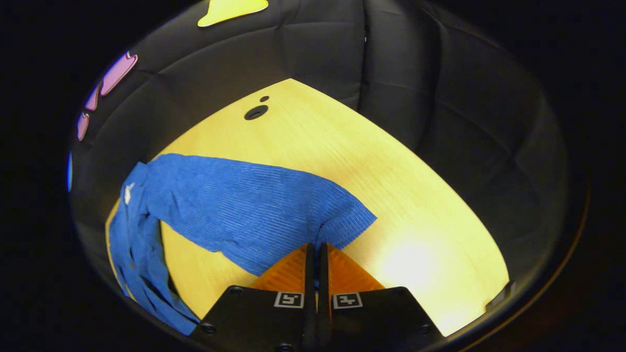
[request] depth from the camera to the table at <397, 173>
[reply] I'd estimate 17 centimetres.
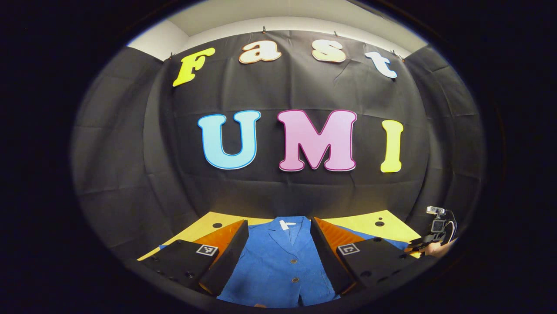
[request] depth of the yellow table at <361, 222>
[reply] I'd estimate 53 centimetres.
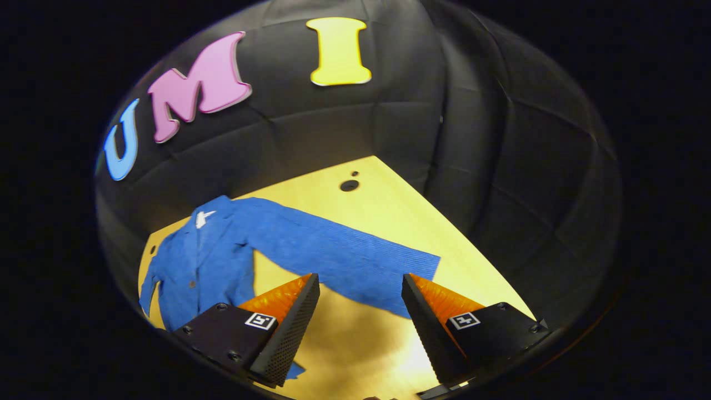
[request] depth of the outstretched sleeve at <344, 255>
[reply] I'd estimate 30 centimetres.
